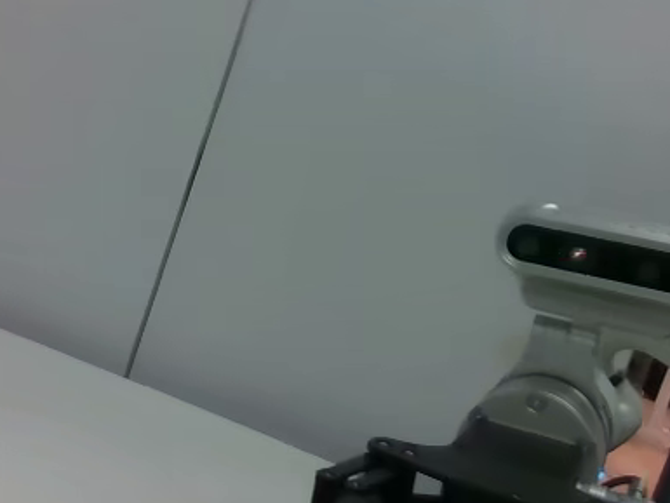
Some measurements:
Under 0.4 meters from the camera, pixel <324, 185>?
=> no
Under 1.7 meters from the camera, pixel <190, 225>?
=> yes
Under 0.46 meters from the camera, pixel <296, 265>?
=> no
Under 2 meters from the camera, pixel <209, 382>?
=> yes
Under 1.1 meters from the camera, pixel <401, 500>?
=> yes
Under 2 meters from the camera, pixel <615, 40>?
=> yes
